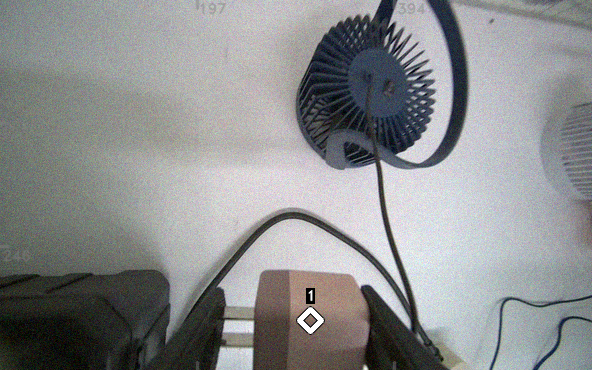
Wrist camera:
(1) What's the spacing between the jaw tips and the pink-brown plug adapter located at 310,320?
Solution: 2.9 cm
